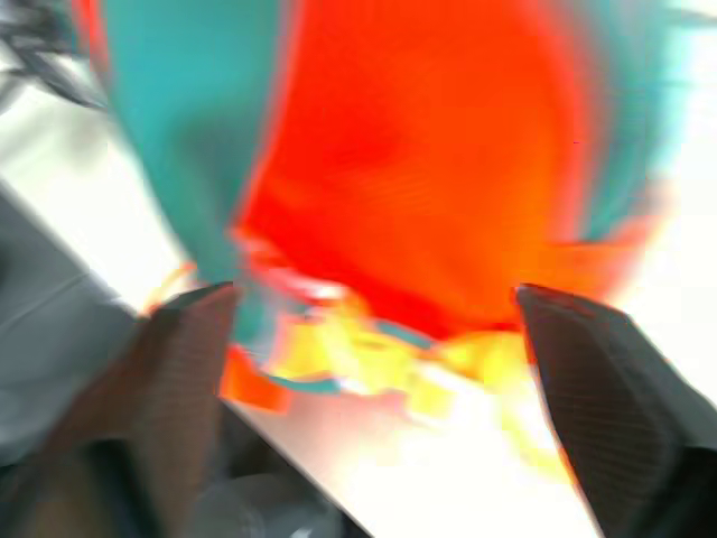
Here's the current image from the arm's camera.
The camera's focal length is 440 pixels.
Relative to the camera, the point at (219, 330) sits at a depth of 90mm.
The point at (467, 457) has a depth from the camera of 215mm.
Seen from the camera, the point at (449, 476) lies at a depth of 215mm.
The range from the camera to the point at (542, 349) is 88mm.
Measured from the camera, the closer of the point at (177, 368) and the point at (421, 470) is the point at (177, 368).
